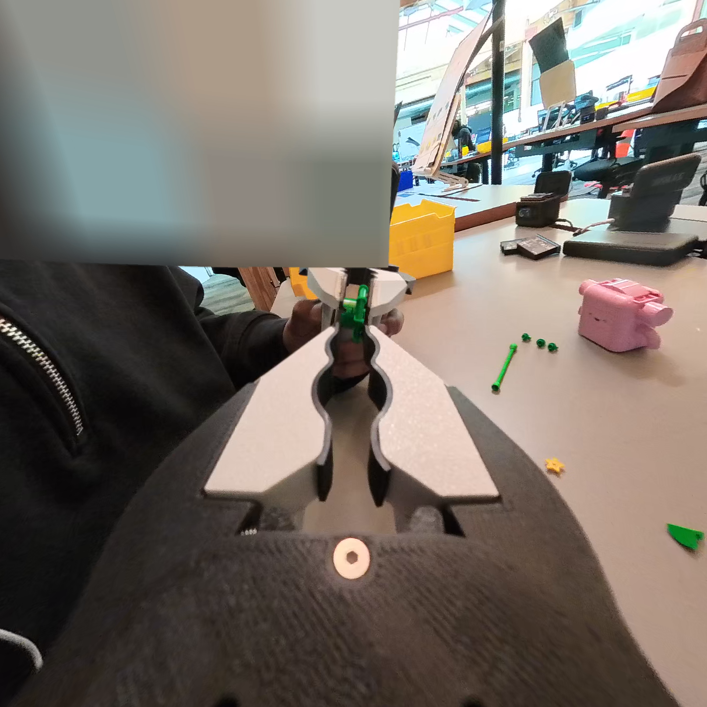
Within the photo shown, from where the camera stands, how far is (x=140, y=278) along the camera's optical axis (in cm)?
26.1

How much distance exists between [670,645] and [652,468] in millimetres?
89

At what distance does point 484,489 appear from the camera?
65mm

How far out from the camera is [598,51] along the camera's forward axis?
4434 mm

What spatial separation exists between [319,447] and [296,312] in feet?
0.603

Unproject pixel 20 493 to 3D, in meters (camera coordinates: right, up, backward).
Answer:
(-0.148, -0.062, -0.132)

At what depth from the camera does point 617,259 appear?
0.399 m

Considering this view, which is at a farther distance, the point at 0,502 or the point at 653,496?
the point at 653,496

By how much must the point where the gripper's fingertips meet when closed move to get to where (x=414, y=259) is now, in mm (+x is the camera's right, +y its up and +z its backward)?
(105, 147, -353)

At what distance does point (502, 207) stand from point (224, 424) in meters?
0.866

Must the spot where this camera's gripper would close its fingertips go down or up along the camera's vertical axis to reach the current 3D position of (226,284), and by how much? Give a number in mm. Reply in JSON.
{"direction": "up", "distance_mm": 927}

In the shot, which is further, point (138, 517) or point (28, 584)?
point (28, 584)

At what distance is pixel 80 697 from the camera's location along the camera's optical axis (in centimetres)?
3.7

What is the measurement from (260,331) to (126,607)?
30.2 centimetres

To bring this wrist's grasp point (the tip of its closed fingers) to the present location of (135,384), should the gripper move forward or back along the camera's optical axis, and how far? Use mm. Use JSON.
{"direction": "forward", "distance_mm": 56}

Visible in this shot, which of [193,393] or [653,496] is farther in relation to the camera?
[193,393]

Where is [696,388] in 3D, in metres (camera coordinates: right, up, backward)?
(0.244, -0.025, -0.211)

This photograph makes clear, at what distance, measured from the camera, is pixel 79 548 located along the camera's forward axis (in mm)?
147

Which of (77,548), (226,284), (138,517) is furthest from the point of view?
(226,284)

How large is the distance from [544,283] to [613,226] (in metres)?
0.250

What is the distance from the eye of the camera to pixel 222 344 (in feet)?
1.147

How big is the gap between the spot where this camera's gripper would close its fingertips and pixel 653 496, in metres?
0.189

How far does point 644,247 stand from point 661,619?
41.5 cm

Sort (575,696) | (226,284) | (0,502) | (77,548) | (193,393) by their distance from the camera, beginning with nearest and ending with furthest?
(575,696) < (0,502) < (77,548) < (193,393) < (226,284)

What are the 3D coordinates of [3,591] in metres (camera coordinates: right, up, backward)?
(-0.140, -0.095, -0.119)

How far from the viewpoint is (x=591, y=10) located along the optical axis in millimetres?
4360

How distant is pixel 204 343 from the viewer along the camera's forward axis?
30.3cm
